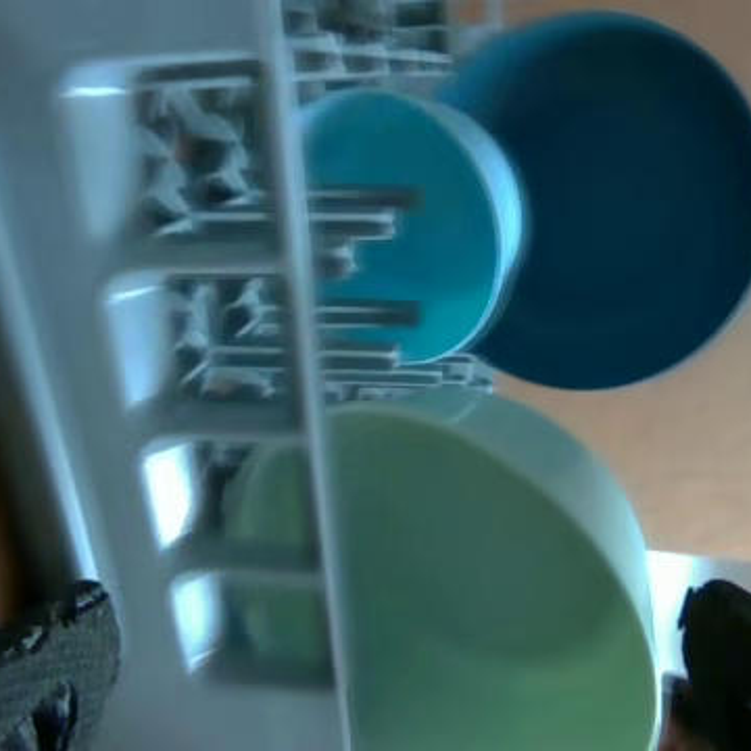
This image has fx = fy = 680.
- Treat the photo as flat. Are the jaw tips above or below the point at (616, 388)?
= below
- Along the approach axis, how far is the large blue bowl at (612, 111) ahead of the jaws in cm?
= 32.3
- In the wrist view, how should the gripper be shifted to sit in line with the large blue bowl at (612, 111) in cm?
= 11.7 right, 4.0 up
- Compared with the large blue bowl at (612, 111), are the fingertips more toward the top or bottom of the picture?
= bottom
